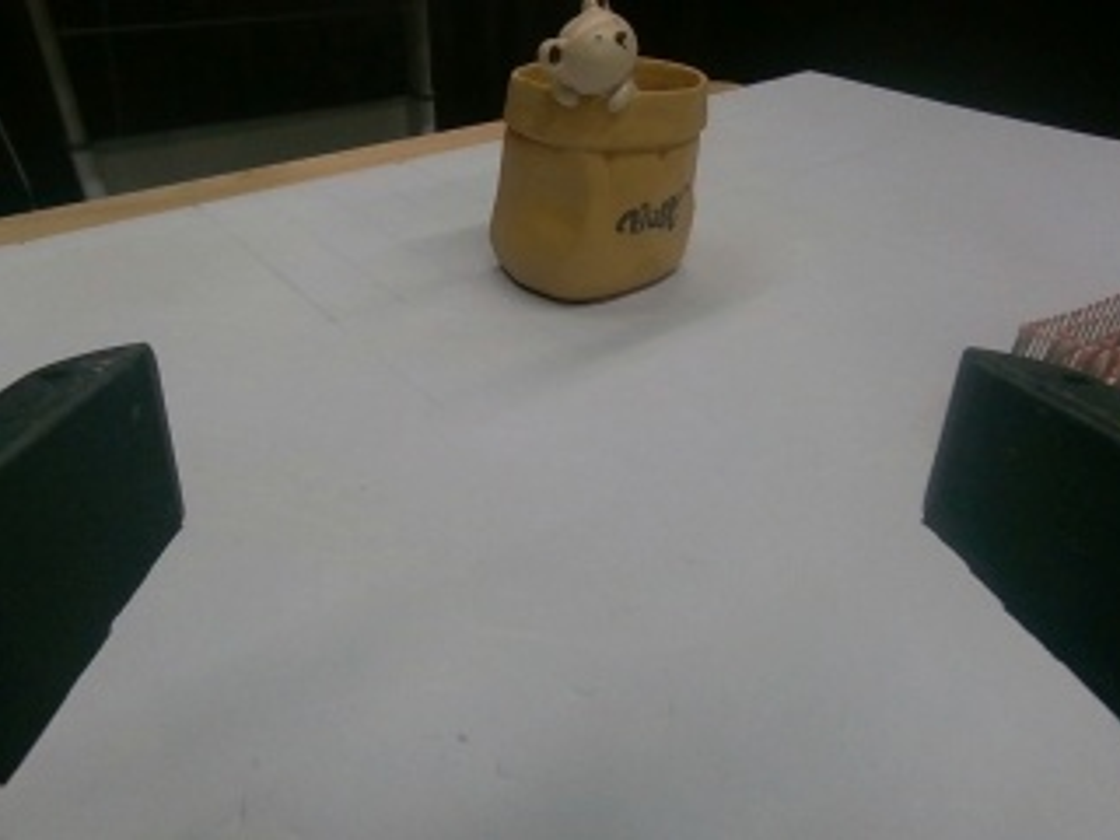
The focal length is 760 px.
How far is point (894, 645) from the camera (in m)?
0.173
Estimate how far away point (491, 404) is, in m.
0.249
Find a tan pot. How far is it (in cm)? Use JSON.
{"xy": [593, 204], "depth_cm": 28.1}
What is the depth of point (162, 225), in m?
0.366
